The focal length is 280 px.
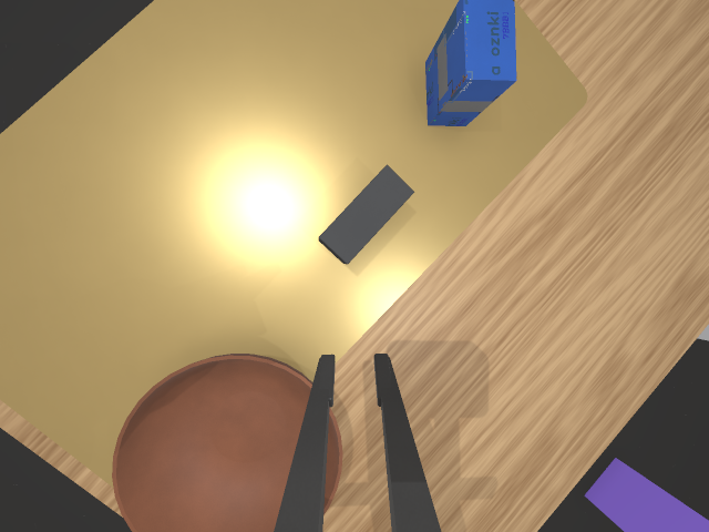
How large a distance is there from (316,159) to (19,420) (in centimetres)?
37.3

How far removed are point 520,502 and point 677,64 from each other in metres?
0.549

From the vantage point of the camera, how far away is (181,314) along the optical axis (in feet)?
0.908

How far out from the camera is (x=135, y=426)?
0.765ft

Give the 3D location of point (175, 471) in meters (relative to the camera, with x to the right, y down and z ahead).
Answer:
(-0.166, 0.190, 0.263)

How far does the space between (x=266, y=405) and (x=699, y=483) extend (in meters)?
2.241

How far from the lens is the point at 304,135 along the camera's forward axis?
28.6 cm

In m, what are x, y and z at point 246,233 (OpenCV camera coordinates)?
(-0.107, -0.032, 0.282)

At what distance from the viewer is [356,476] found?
0.305 meters

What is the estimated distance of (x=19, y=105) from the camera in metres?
0.967

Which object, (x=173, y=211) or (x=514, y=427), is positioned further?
(x=514, y=427)

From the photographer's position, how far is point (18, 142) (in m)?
0.255

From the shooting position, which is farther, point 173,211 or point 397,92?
point 397,92

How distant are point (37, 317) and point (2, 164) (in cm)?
14.0

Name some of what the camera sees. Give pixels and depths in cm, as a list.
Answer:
- block (366,215): 24.2 cm
- box (471,61): 22.1 cm
- bowl (216,447): 28.1 cm

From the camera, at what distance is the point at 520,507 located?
0.330 meters

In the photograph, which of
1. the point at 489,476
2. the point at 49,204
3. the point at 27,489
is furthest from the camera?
the point at 27,489

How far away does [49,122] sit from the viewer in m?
0.258
